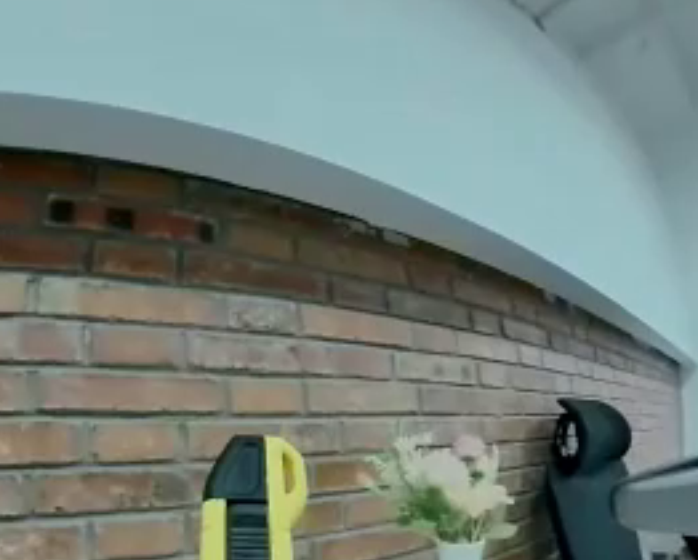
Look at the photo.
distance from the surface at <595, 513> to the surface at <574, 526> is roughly 0.136 m
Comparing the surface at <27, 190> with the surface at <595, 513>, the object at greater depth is the surface at <595, 513>.
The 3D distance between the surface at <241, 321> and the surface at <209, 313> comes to 0.046 m.
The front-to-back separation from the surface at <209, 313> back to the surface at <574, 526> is 0.198 m.
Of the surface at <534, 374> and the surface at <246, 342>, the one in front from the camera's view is the surface at <246, 342>.
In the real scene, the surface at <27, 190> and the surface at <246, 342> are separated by 0.343 m, point to point.
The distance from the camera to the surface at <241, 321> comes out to 0.527 m.
